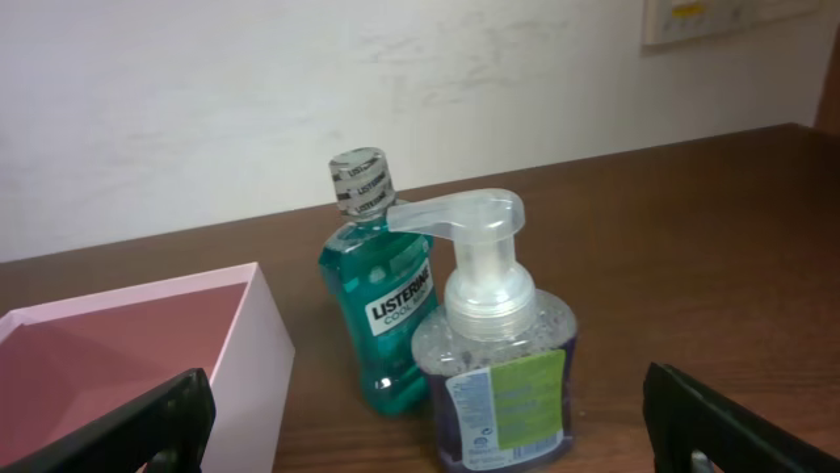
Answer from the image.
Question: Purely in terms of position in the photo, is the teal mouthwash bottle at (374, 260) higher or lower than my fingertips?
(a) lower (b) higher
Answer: b

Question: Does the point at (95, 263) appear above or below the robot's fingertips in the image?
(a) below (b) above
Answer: b

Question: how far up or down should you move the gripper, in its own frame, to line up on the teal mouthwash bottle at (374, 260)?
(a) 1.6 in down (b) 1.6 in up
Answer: a

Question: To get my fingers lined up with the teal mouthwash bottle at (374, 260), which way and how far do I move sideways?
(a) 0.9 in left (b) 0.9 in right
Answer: a

